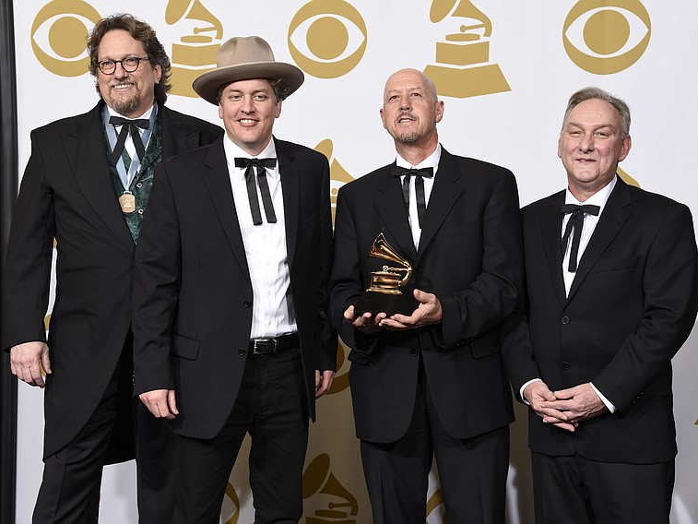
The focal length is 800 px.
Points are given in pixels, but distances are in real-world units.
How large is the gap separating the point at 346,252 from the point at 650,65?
183cm

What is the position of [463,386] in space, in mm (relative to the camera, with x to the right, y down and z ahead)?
(369, 400, 2581)

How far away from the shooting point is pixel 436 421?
2.62 metres

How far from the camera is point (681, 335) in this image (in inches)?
97.4

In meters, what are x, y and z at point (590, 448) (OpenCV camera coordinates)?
(0.76, 0.58, 2.51)

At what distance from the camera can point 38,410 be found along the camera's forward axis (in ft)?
12.5

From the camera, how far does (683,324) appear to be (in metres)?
2.47

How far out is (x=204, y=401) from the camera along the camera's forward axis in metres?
2.50

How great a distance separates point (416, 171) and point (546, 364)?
0.77 m

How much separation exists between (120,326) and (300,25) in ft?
5.99

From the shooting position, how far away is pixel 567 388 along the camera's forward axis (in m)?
2.55

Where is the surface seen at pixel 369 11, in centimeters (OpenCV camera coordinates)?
(10, -119, 378)

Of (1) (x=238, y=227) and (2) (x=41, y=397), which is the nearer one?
(1) (x=238, y=227)

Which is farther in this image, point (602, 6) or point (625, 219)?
point (602, 6)

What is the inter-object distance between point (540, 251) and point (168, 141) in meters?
1.37

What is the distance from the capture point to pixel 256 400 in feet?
8.46

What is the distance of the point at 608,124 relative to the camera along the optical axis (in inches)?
102

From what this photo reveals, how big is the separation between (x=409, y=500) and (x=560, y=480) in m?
0.50

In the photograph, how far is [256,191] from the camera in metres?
2.58

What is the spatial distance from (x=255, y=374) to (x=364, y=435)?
43 centimetres

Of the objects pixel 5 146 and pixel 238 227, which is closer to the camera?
pixel 238 227
